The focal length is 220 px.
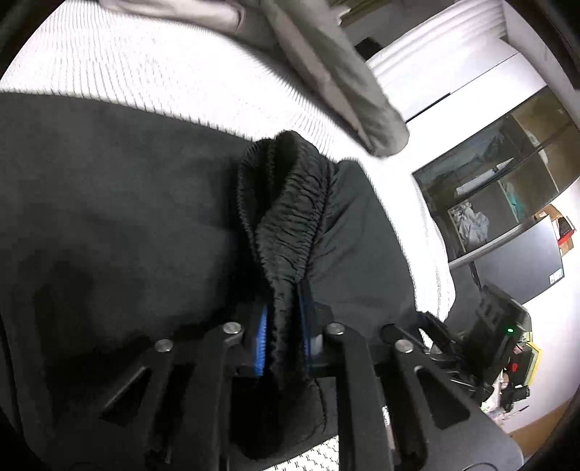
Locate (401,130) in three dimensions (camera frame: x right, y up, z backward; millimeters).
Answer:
(379, 325, -594)

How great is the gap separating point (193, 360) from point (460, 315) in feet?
6.706

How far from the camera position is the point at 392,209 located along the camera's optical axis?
1.632ft

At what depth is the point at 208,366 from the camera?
5.8 cm

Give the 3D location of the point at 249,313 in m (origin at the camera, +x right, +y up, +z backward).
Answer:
(-0.015, -0.035, -0.088)

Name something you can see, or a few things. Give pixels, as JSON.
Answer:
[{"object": "pants", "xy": [127, 217]}]

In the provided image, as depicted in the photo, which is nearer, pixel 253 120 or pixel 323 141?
pixel 253 120

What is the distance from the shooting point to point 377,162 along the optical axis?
65.0 cm

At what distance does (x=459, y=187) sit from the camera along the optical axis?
1767 millimetres

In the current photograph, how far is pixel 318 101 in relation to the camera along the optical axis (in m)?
0.549

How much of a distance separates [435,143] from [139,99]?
2443mm

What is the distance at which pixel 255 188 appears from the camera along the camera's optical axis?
15.3 centimetres

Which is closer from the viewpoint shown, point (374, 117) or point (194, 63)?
point (194, 63)

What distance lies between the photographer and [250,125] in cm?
26.6

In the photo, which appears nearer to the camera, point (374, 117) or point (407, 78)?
point (374, 117)

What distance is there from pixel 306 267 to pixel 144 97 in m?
0.234

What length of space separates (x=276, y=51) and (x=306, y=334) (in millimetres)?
680

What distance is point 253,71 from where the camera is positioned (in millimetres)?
376
